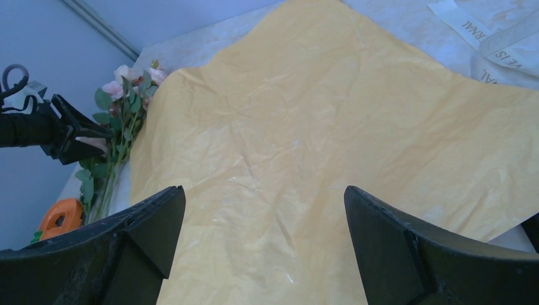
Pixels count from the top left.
Distance of the paper at pixel [320, 109] from the lens?
a. 15.5 inches
b. 7.2 inches
Answer:
a.
Side offset from my fingertips to the paper at pixel [320, 109]?
a. 3.0 inches left
b. 3.0 inches right
Answer:
b.
